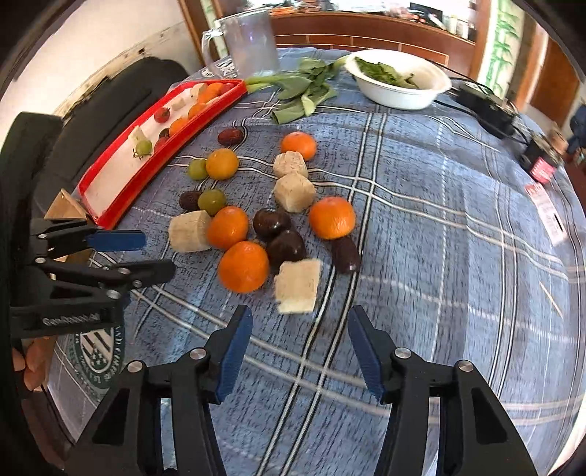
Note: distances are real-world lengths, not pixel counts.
**Say how far pixel 482,266 is from pixel 197,285. Tell me briefly.**
9.3 inches

**Say how far pixel 301,266 is from pixel 128,208. Tell me briefly.**
9.4 inches

**Say how far pixel 221,435 is from pixel 245,225. Tell me briefly.**
6.2 inches

**How far is pixel 482,266 from where the picture was taken? Answer in a sentence.**
The depth is 5.6 inches.

**How far does pixel 221,435 lie from the point of view of this shot? Answer in a sentence.**
It's about 4.6 inches away.

**15 inches: is pixel 197,285 farther than that from the camera? Answer yes or no.**
No.

**Tell me how far into the scene pixel 128,208 sits, measured from the camera. Tell me briefly.**
8.6 inches.

**What's the camera's distance to pixel 301,266? Tell me briefly.**
Maybe 5.4 inches.

